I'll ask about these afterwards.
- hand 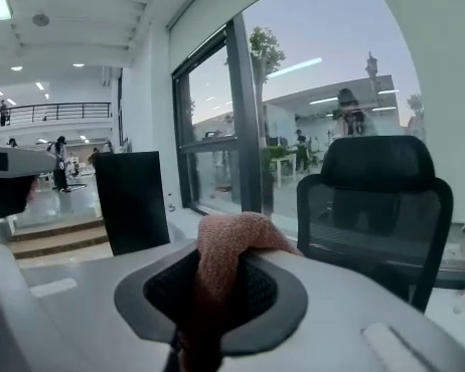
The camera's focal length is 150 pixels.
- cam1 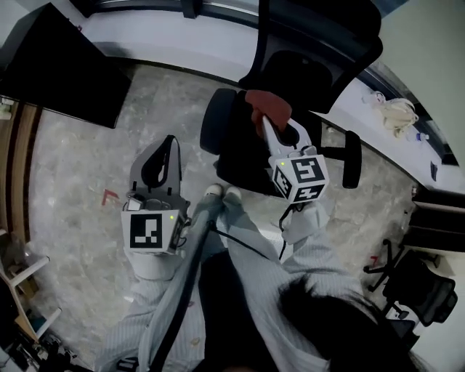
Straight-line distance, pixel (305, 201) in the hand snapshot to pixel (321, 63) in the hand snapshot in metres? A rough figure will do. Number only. 0.63
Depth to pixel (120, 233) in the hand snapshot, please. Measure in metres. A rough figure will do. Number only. 0.79
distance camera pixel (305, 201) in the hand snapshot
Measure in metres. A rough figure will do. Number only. 0.54
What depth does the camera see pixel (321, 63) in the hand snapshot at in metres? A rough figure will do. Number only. 0.52
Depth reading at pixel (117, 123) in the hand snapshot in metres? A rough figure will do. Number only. 4.95
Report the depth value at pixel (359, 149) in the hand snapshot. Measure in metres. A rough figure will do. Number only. 0.42
